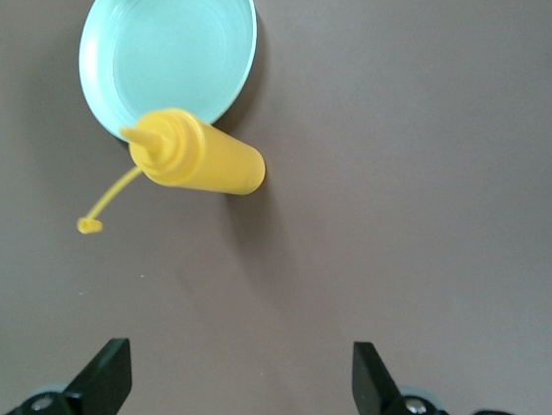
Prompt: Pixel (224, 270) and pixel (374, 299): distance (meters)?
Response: approximately 0.140 meters

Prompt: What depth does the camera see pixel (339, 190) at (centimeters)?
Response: approximately 33.6 centimeters

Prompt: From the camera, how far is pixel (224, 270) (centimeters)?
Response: approximately 36.3 centimeters

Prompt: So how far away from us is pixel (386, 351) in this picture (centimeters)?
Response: approximately 31.7 centimeters

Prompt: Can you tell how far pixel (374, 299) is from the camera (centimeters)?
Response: approximately 32.2 centimeters

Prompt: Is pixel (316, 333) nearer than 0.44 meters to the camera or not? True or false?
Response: true

